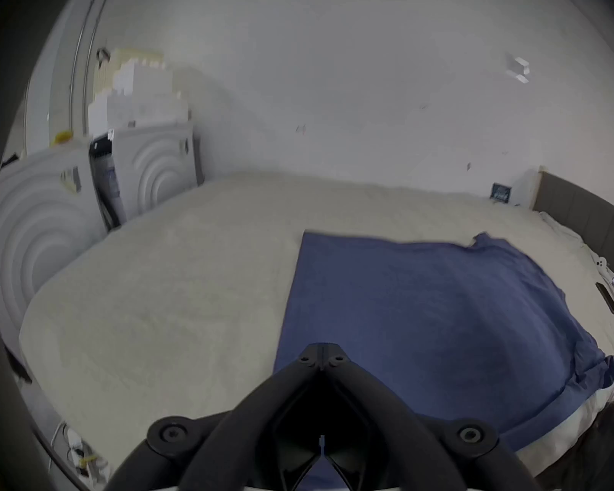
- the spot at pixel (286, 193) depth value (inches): 30.5
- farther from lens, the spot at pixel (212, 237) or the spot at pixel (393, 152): spot at pixel (393, 152)
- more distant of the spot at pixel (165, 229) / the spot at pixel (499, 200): spot at pixel (499, 200)
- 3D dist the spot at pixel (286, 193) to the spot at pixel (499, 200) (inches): 53.0
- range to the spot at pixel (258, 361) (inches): 8.7
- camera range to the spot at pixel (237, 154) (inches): 44.8
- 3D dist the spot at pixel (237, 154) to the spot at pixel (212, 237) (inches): 33.7
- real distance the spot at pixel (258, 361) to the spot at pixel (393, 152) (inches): 45.0
